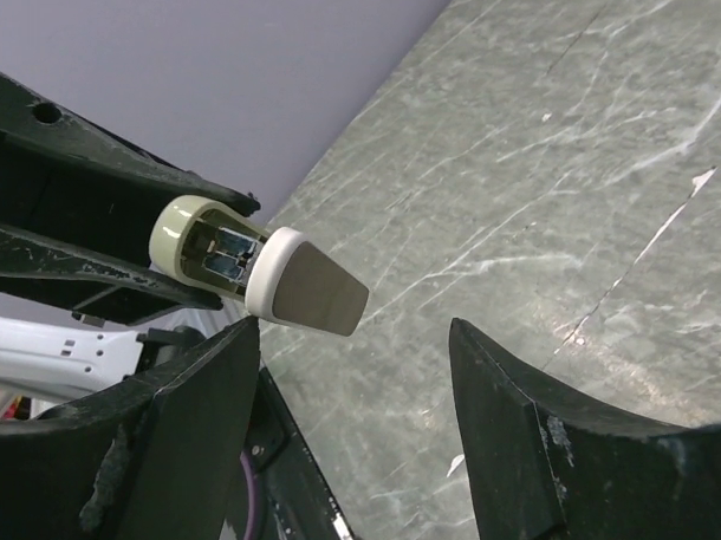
Operator: Find the distance between the point at (331, 430) and the camera. (Unit: cm)
Robot: around 48.0 cm
Operator: Give an estimate of the distance between the white end cap at (262, 267) and the point at (284, 62). (Unit: cm)
Robot: around 65.0 cm
Operator: Tell me how far into the scene the point at (65, 398) sits, measured from the camera. (Unit: cm)
Robot: around 46.5 cm
Operator: the depth at the white end cap at (262, 267), in cm?
Robot: around 13.4 cm
Operator: Please estimate how far the point at (645, 192) lies from the point at (331, 430). (Unit: cm)
Robot: around 36.9 cm
Operator: What distance is the point at (645, 192) from the camera at, in cm?
Robot: around 38.7 cm
